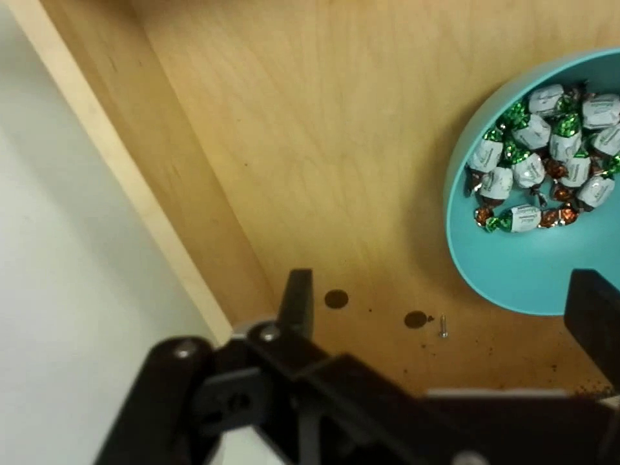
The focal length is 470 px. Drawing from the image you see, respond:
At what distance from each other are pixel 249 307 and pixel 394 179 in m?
0.134

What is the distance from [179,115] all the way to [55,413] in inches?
7.40

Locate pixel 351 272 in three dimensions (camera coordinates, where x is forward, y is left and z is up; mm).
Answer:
(376, -34, -32)

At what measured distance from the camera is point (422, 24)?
0.279 meters

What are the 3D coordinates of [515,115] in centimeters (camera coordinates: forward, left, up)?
(29.9, -13.4, 7.6)

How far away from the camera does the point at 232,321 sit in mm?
288

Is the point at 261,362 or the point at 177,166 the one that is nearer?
the point at 261,362

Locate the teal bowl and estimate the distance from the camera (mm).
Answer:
[617,245], 324 mm

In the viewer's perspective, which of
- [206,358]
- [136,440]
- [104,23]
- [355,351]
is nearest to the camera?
[136,440]

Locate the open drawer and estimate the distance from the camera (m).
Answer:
(321, 161), 0.327 m

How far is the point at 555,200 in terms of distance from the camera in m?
0.338

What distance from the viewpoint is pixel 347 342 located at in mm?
415

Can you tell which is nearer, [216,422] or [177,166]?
[216,422]

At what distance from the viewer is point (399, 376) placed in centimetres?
43.7

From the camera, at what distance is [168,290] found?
367 millimetres

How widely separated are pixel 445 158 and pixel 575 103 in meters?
0.089

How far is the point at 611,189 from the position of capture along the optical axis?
0.321 metres

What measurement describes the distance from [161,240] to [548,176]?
26.5cm

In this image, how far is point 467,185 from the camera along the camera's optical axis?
331 mm

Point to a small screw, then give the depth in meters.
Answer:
(443,326), 0.403 meters
